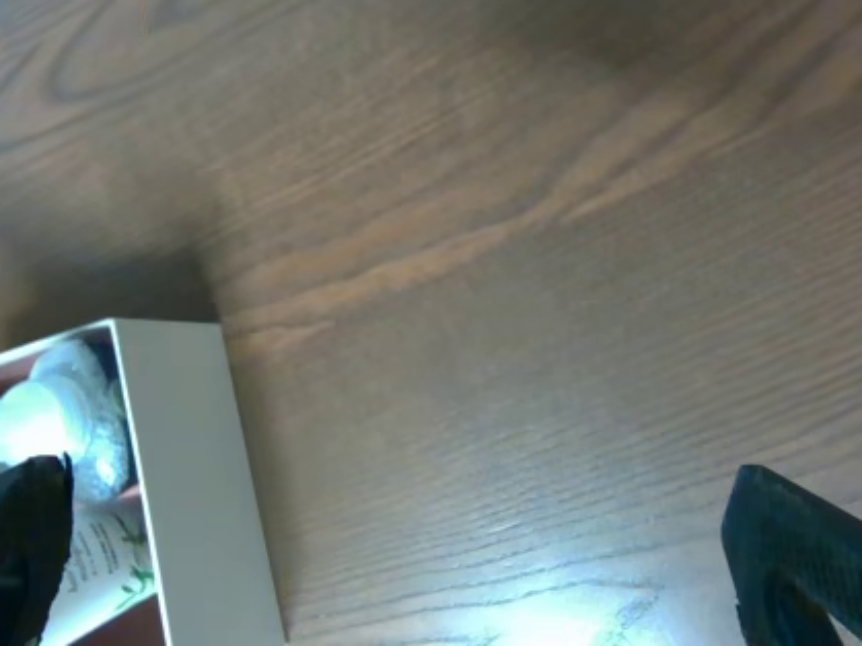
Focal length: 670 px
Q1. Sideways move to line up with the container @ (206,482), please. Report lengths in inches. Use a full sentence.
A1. Measured left/right from the fingertips, the container @ (206,482) sits 4.0 inches to the left.

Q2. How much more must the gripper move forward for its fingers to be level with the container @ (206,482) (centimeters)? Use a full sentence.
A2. The container @ (206,482) lies ahead of the gripper tips, along the gripper axis, by 20.4 centimeters.

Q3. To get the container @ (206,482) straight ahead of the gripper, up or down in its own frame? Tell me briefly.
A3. It's down in the gripper's frame.

